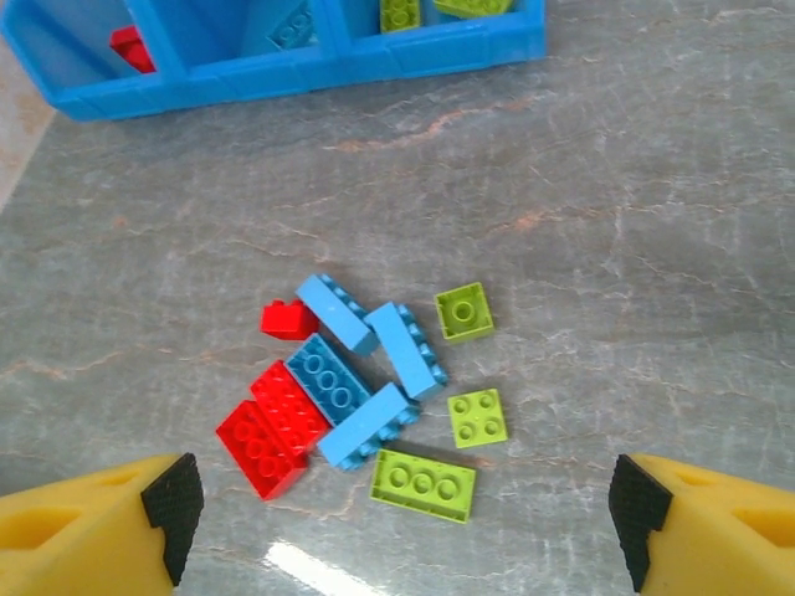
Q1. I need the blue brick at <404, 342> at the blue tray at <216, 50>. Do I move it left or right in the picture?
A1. left

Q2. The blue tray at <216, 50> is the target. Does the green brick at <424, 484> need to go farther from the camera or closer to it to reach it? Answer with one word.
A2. farther

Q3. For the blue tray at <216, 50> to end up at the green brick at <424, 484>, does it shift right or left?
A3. right

